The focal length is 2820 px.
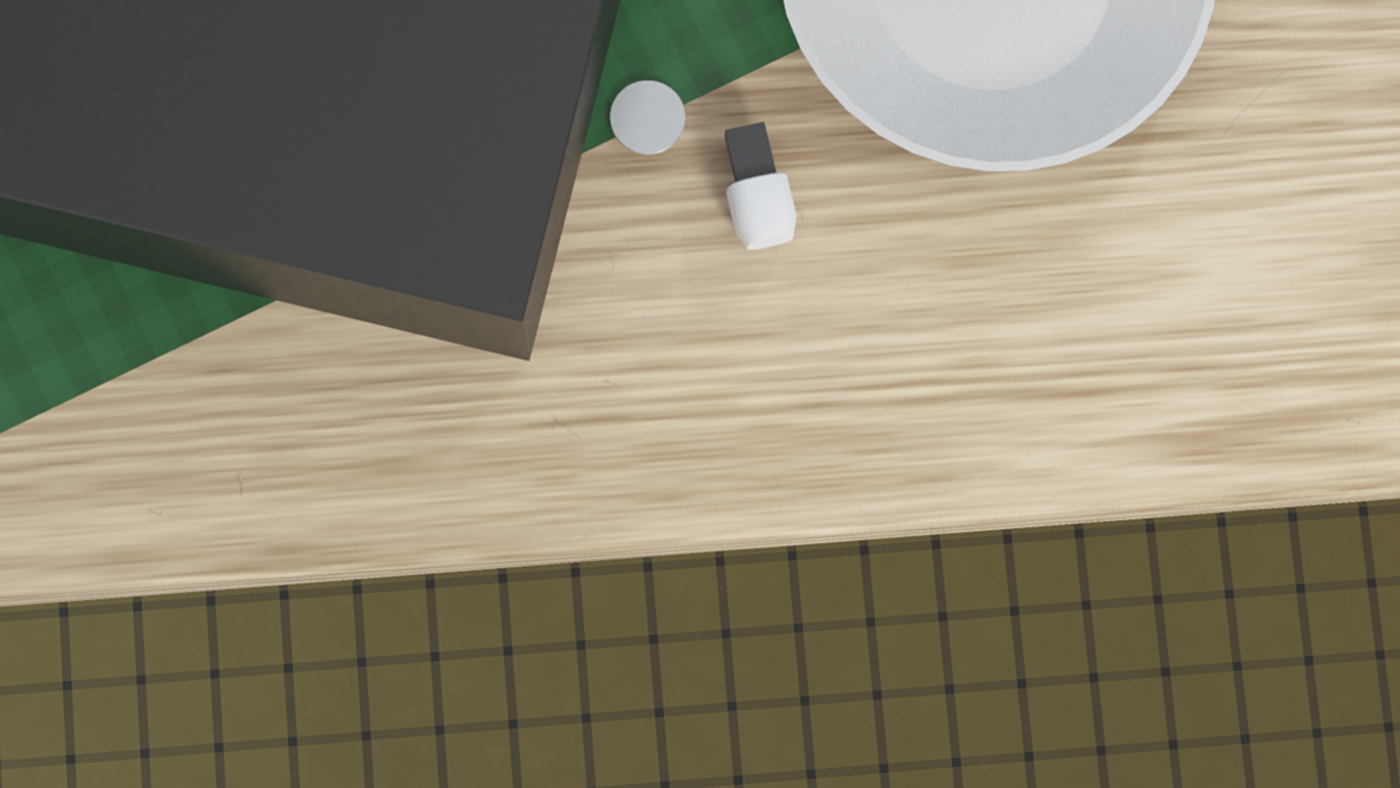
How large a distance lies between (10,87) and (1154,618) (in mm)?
925

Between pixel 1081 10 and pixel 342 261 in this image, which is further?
pixel 1081 10

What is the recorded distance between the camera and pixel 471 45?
846 mm

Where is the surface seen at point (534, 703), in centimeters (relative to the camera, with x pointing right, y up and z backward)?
(-9.3, -17.5, -159.0)

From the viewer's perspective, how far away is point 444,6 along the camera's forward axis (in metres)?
0.85

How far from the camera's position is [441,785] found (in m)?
1.58

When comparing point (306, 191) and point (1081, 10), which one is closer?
point (306, 191)

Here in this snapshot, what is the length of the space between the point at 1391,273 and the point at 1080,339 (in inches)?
4.12

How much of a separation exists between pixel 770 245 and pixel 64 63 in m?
0.23

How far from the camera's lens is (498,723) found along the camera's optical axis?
1.59 meters

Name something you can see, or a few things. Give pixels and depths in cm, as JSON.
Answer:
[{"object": "coin", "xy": [647, 117], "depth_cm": 91.6}]

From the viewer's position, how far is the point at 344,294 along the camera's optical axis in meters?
0.86

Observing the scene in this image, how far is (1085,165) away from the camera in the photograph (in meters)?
0.92

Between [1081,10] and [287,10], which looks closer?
[287,10]

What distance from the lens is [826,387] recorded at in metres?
0.91

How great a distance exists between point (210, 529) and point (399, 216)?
0.13 metres

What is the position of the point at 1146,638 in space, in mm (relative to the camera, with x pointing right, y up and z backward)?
(255, -139, -1606)

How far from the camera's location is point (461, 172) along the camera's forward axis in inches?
33.05
